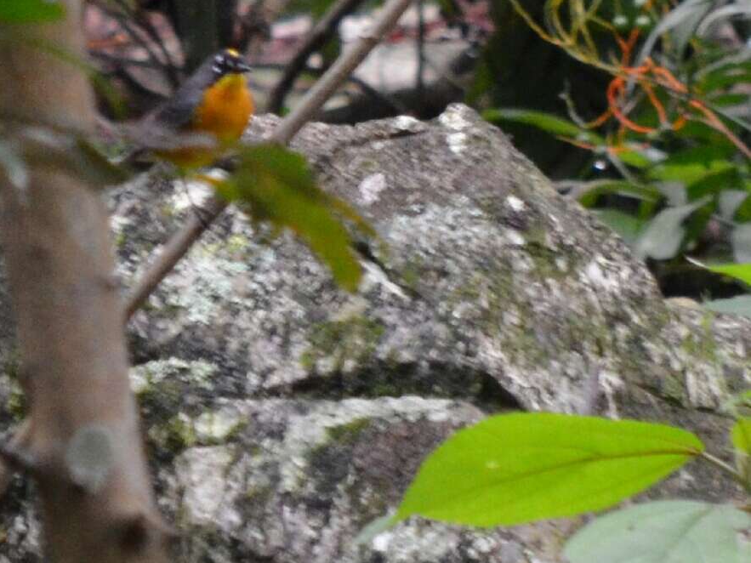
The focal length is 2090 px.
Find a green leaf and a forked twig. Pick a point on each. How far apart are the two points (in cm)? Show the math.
Green leaf: pixel (543, 467), depth ≈ 109.2 cm
Forked twig: pixel (298, 114), depth ≈ 123.2 cm
Gap across the image ≈ 22.8 cm
Depth gap = 123.2 − 109.2 = 14.0 cm
Total distance = √(gap across the image² + depth gap²) = √(22.8² + 14.0²) = 26.8 cm
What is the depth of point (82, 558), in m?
0.98
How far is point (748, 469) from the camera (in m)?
1.13
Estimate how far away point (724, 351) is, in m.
1.73
